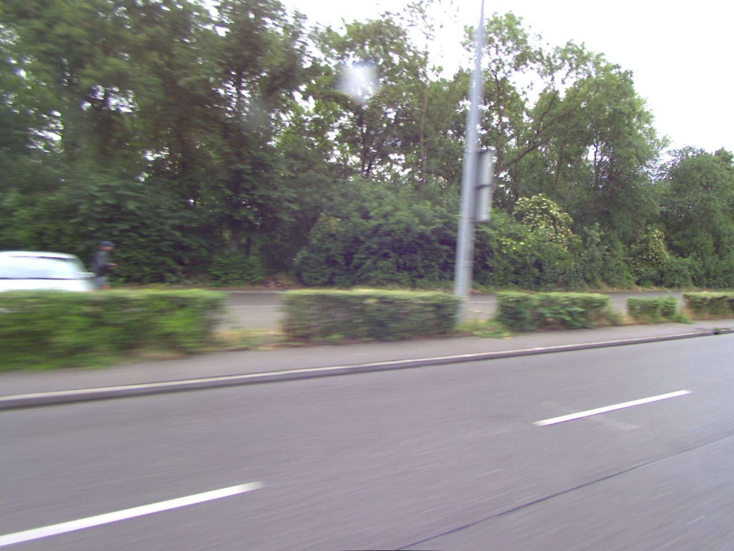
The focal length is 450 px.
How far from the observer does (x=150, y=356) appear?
6.92m

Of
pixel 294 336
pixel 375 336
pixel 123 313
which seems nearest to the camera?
pixel 123 313

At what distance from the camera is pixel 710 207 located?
44484 millimetres

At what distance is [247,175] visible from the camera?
2320 centimetres

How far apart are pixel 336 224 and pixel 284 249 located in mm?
6348

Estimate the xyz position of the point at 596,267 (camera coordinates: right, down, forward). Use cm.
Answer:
(1911, -59, 3650)

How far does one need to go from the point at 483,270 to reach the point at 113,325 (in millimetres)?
23621

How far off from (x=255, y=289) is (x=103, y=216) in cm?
772

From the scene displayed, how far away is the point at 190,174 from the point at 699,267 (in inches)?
1915

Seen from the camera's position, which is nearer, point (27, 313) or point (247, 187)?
point (27, 313)

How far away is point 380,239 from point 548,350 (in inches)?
602

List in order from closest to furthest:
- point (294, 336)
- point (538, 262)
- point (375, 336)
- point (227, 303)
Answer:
point (227, 303)
point (294, 336)
point (375, 336)
point (538, 262)

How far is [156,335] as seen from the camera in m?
7.34

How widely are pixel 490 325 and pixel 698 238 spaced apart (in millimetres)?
47617

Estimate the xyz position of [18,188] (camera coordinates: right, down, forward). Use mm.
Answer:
(-15442, -3730, 21059)

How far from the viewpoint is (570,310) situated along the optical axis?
12.1 m

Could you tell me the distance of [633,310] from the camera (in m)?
13.7

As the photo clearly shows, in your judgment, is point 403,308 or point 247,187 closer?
point 403,308

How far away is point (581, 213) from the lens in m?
38.5

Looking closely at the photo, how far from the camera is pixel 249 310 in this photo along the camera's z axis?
12599mm

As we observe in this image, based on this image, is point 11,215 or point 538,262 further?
point 538,262

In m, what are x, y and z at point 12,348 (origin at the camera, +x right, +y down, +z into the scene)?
(-4.82, 0.96, 6.45)

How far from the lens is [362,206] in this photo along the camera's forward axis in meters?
24.4
